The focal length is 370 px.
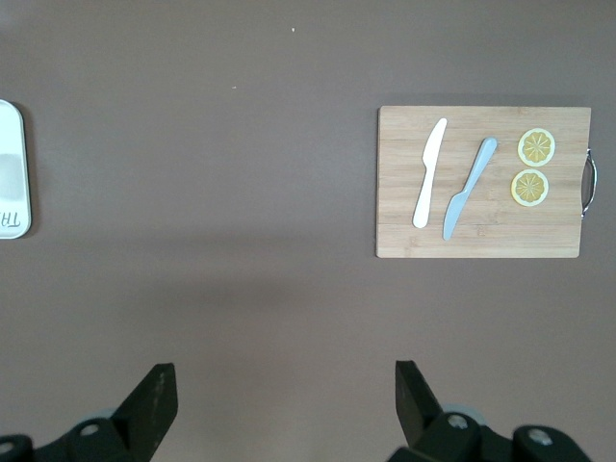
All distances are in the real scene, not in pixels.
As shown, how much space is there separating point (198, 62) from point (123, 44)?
0.394 ft

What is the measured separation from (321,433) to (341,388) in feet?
0.295

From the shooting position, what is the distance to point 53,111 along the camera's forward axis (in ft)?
1.930

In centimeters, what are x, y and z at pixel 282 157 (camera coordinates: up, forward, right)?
(12.0, 59.6, -4.5)

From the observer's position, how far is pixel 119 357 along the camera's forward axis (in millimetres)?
631

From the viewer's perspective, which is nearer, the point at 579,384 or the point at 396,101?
the point at 396,101

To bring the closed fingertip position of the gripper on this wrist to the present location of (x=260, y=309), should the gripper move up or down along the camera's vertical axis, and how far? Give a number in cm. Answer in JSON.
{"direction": "down", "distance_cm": 6.9}

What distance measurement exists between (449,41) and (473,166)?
19.8cm

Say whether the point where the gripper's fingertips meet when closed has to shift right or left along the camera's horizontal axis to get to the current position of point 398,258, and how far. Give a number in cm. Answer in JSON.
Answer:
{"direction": "right", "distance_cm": 15.6}

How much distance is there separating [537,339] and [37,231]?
85.6 cm

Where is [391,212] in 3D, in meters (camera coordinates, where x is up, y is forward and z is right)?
(0.032, 0.591, 0.128)

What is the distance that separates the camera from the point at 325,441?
0.646 metres

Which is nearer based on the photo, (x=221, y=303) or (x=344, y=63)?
(x=344, y=63)

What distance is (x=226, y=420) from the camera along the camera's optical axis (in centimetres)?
64.2

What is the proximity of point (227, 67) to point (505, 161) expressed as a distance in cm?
46.1

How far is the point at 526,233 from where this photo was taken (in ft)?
1.952

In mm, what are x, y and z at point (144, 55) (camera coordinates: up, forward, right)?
(278, 579, -260)

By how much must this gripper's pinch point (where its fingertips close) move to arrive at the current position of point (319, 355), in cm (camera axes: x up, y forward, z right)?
(-14.9, 46.6, 2.6)

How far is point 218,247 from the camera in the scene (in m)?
0.611

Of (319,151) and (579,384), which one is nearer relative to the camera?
(319,151)

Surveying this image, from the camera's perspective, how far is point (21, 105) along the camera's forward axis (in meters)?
0.587

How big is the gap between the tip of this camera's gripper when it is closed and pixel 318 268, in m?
0.451

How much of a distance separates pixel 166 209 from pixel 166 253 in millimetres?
73

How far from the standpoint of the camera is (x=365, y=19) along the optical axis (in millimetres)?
573

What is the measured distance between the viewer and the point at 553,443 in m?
0.091
